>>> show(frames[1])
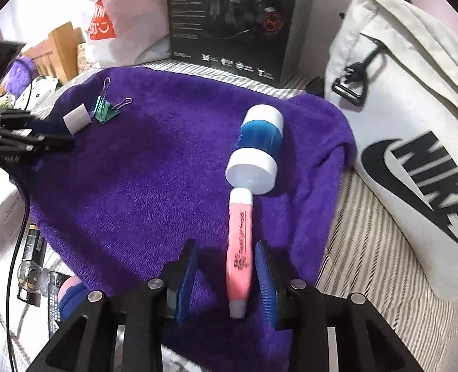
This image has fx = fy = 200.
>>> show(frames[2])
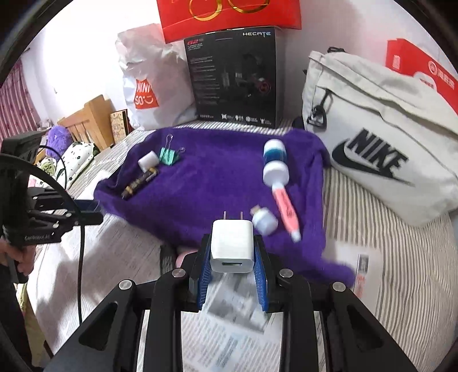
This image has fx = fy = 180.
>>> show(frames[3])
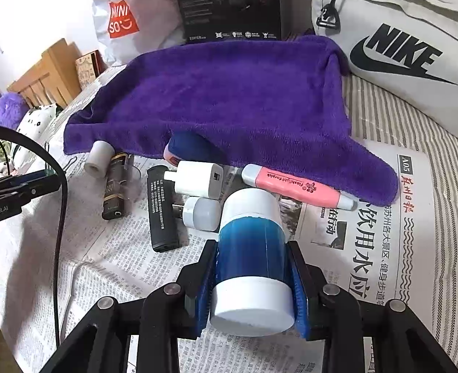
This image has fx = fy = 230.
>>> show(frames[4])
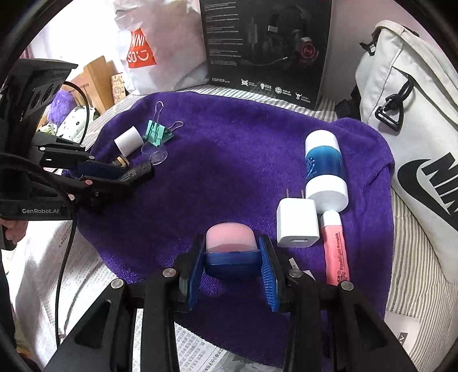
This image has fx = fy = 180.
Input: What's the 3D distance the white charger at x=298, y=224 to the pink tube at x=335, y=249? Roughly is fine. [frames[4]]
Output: 4 cm
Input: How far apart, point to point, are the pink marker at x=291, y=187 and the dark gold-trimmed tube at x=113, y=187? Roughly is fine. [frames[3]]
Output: 16 cm or so.
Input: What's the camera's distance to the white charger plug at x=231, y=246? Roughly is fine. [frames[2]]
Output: Looks like 10 cm.
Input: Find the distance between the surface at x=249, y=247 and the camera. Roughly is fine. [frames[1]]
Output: Roughly 12 cm.
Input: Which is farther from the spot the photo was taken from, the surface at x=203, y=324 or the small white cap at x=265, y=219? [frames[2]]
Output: That's the small white cap at x=265, y=219.
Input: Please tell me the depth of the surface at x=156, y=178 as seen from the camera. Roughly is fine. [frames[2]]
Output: Close to 29 cm.
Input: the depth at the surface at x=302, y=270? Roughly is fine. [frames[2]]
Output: Approximately 14 cm.
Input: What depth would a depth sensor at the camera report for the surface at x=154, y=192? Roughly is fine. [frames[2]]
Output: Depth: 26 cm.
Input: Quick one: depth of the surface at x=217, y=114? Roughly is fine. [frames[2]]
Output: I'd say 41 cm.
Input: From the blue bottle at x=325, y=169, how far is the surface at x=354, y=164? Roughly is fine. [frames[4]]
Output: The distance is about 6 cm.
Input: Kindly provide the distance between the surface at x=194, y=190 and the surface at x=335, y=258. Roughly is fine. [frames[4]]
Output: ~13 cm
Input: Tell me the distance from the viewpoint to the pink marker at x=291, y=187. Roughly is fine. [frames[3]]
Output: I'd say 16 cm.
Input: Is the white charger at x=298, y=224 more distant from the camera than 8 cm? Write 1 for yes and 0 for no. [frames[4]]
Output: 1
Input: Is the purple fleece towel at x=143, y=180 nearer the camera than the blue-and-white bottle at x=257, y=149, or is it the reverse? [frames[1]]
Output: The blue-and-white bottle is closer to the camera.
